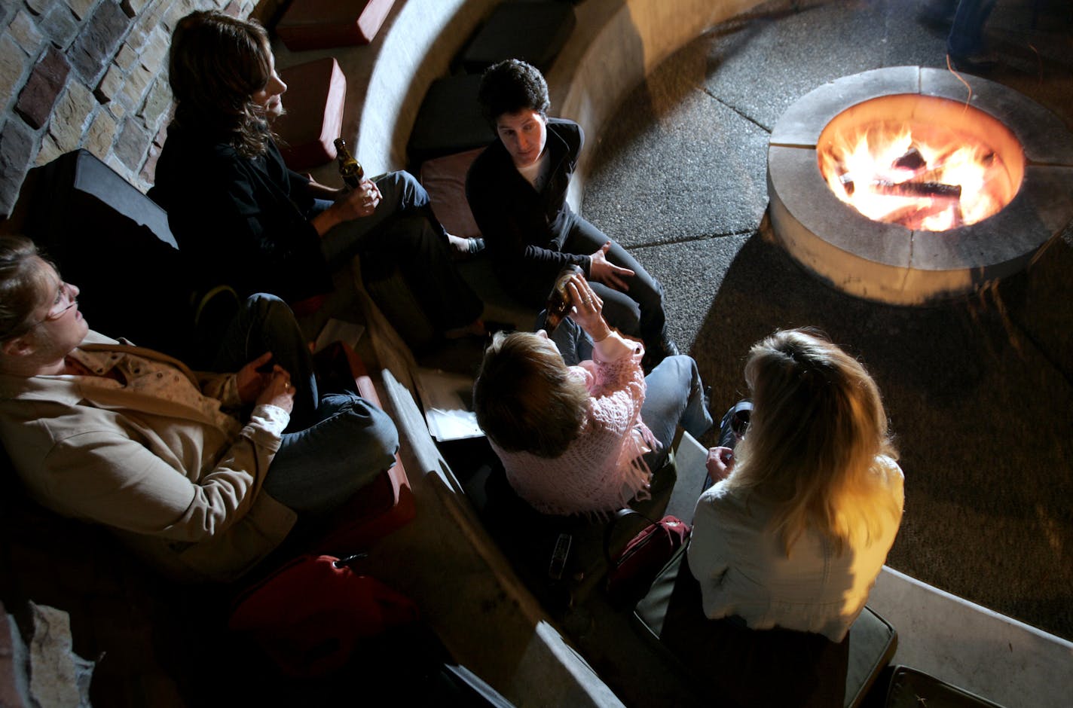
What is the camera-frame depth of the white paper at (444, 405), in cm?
277.1
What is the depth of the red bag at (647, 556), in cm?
218.4
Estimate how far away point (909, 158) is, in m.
3.67
